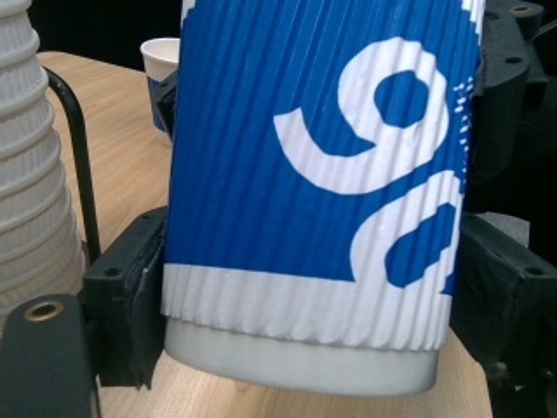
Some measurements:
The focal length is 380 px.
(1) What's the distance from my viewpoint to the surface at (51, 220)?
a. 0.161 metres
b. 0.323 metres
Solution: a
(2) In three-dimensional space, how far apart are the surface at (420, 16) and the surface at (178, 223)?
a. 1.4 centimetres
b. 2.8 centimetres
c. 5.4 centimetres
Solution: c
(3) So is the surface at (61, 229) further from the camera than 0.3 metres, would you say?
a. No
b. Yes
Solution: a
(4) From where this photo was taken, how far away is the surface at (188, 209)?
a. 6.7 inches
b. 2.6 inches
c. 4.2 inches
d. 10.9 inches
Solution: b
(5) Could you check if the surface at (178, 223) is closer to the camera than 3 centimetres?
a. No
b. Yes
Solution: a
